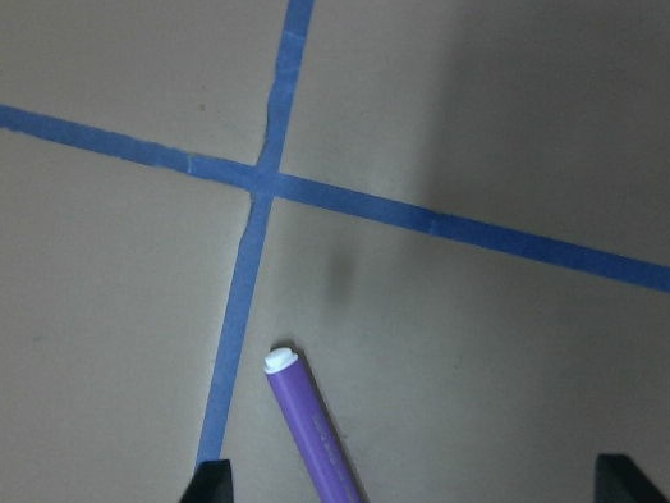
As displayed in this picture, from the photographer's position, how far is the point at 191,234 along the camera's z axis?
25.2 cm

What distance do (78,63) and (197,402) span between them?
15.0 centimetres

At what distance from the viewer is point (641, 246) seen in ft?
0.759

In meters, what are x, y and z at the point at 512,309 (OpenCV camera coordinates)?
(0.073, 0.024, 0.241)

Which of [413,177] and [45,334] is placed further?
[45,334]

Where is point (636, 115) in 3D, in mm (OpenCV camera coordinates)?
(117, -53, 225)

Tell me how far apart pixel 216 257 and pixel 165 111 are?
0.063 meters

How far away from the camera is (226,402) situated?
26.1cm

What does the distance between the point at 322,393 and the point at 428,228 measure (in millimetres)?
84

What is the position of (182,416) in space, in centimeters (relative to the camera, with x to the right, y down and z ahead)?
(-6.7, 7.3, 26.4)

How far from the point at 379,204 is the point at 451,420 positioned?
0.097 m

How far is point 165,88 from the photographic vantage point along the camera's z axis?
24.5cm

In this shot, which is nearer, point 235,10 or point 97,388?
point 235,10

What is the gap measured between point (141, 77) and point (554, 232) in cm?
17.8

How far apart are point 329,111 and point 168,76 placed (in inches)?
2.64

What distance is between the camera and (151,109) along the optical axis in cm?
24.7

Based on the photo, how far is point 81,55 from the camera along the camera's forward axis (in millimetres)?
247

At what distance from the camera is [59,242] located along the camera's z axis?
0.849 feet

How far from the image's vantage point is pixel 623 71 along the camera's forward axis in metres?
0.224

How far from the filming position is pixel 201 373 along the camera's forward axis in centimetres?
26.0
